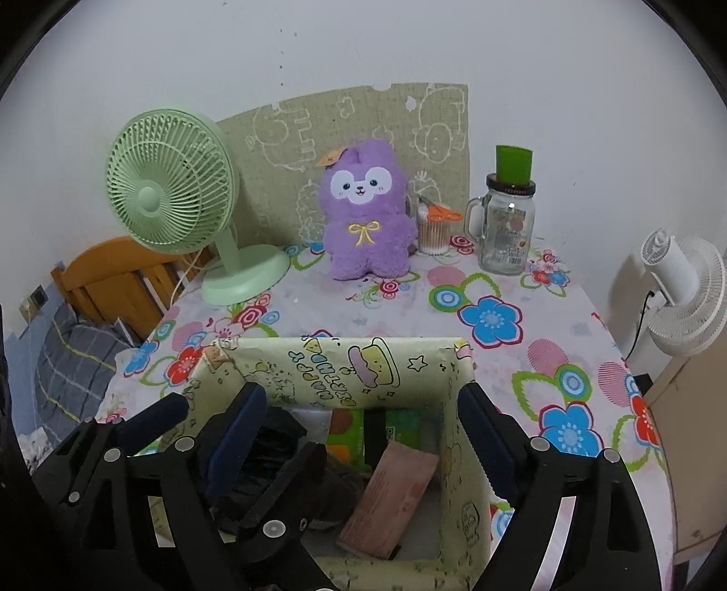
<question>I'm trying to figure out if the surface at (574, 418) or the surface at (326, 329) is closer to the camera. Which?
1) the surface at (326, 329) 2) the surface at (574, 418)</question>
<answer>2</answer>
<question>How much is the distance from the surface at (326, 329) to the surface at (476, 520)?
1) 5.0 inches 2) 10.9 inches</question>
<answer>2</answer>
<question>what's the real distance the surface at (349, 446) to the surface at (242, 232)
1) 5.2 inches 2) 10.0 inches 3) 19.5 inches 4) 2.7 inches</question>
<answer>3</answer>
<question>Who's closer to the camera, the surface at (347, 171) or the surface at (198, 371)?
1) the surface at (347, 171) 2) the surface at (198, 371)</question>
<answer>2</answer>
